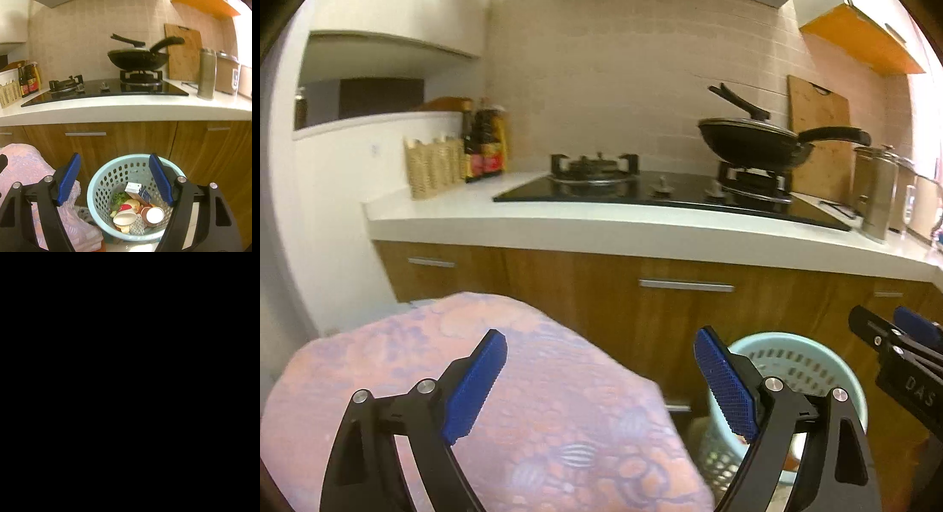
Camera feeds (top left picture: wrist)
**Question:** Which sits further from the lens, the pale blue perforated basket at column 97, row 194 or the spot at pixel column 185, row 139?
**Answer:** The spot at pixel column 185, row 139

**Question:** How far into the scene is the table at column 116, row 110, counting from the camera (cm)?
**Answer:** ~32.1 cm

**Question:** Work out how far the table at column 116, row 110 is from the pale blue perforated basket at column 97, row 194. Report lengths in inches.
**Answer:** ~9.6 in

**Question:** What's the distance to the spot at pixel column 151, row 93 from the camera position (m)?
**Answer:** ~0.391 m

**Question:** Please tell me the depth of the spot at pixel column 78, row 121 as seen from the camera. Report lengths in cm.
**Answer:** ~33.8 cm

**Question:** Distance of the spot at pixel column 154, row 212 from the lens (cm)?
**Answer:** ~27.0 cm

